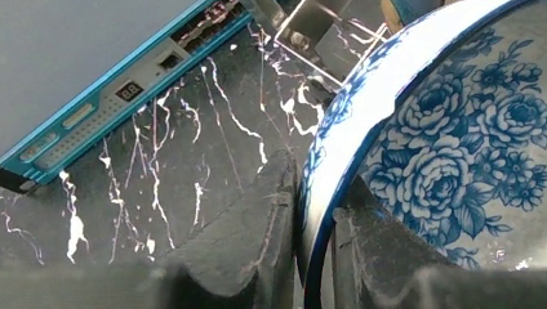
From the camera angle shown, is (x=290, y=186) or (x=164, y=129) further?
(x=164, y=129)

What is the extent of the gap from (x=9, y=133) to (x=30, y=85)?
0.125 feet

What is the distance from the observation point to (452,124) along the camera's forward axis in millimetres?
165

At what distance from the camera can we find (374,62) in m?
0.115

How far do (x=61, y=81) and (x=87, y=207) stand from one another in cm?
9.1

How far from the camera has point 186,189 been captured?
0.373 m

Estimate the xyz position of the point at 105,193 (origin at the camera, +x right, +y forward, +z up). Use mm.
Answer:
(-116, 405, -26)

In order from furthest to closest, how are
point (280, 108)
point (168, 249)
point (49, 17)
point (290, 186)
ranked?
point (49, 17), point (280, 108), point (290, 186), point (168, 249)

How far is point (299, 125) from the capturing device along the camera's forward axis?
1.147 feet

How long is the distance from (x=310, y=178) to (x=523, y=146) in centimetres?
9.0

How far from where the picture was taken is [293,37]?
29.6cm

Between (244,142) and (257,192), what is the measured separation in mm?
251

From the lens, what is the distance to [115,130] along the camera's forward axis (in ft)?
1.397

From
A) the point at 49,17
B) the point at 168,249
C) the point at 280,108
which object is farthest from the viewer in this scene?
the point at 49,17

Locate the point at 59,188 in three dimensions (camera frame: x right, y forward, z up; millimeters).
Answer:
(-156, 429, -24)

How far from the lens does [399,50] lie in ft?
0.361

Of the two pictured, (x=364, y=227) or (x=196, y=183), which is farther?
(x=196, y=183)

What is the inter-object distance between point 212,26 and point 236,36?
0.021 meters

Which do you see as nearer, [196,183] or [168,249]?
[168,249]

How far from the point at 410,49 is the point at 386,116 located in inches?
0.70

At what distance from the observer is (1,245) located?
0.434 metres

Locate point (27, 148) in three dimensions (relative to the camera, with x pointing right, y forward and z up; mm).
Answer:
(-169, 404, 5)

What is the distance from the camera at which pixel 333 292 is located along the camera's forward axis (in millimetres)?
107
